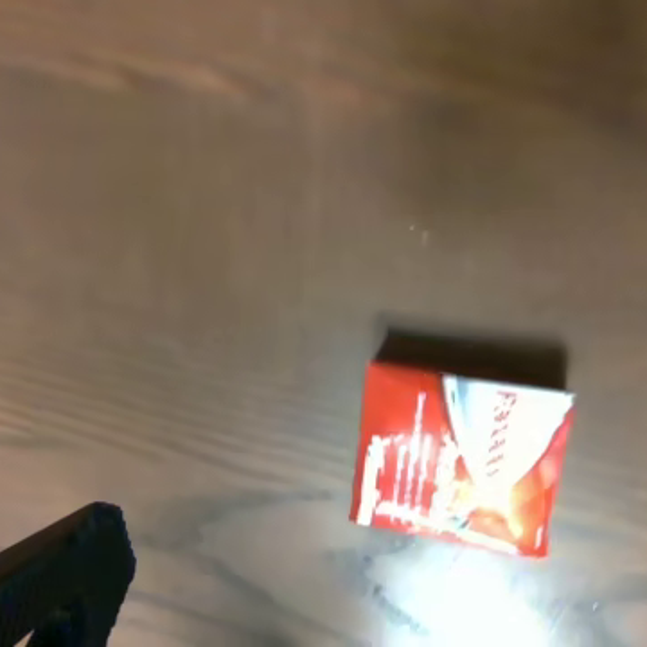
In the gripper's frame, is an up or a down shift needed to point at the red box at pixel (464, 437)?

Down.

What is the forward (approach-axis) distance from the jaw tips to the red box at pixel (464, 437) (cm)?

Roughly 12.5 centimetres.

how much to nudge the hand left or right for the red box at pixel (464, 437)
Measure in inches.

Right by 1.2 inches.

